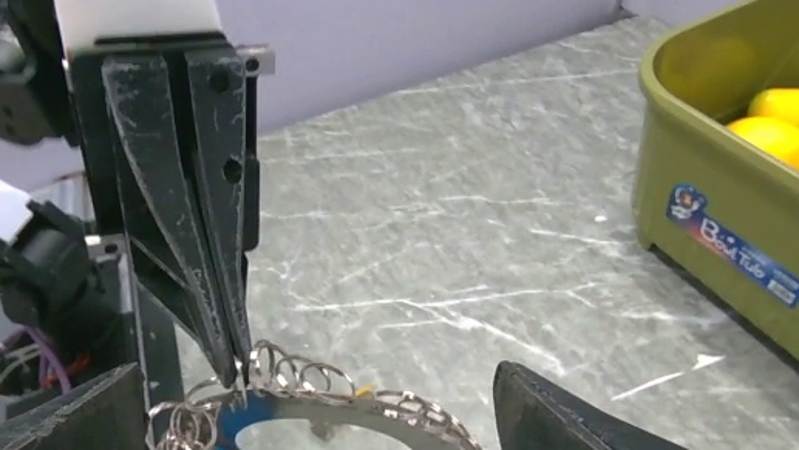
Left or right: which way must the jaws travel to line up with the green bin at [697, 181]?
Right

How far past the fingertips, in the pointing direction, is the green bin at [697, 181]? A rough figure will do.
About 11 in

